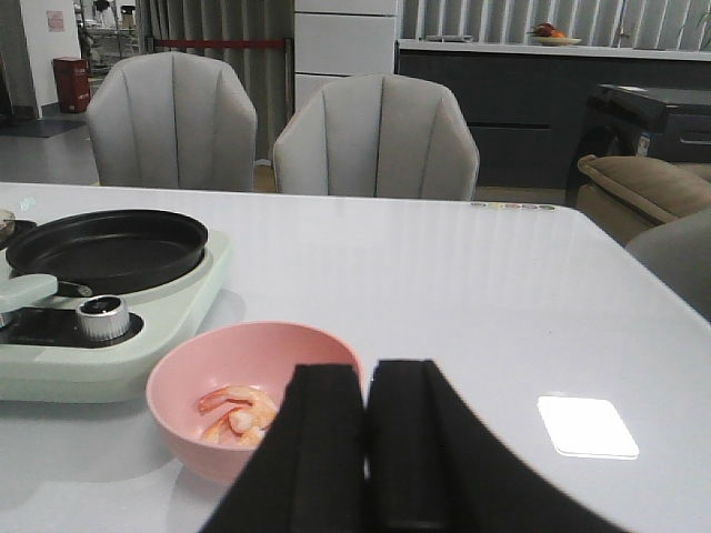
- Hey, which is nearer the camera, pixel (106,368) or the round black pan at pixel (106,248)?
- I'd say pixel (106,368).
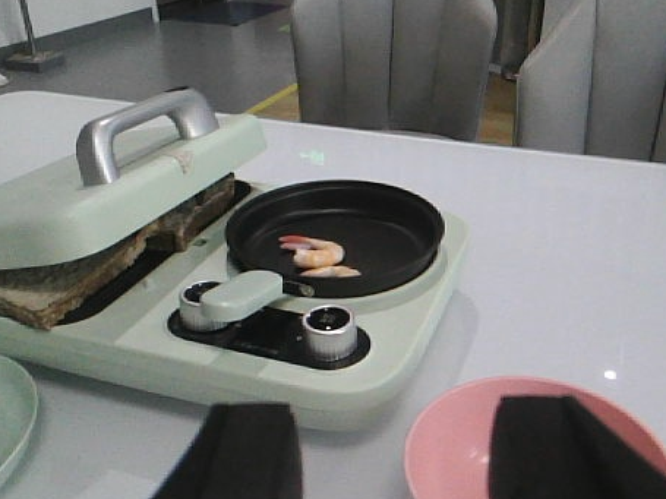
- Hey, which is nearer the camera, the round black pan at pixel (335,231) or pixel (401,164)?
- I'd say the round black pan at pixel (335,231).
